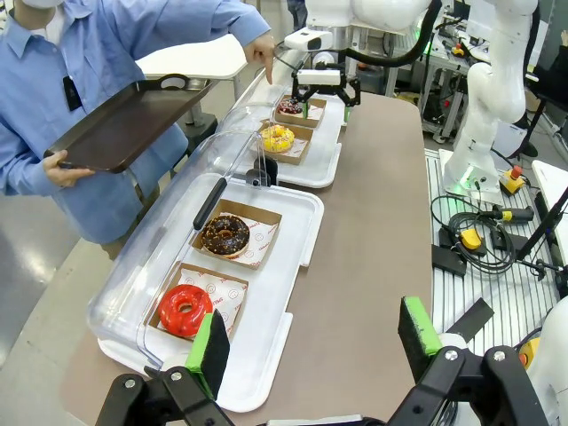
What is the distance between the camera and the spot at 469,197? Approximately 931 mm.
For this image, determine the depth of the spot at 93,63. The depth is 536 mm.
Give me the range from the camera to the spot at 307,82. The spot at 307,82 sits about 546 mm away.
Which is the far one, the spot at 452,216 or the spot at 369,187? It would be the spot at 452,216.
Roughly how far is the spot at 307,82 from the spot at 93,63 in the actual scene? That's roughly 446 mm.
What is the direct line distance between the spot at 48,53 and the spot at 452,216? Just about 1097 mm.
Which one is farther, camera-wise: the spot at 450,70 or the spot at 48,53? The spot at 450,70.
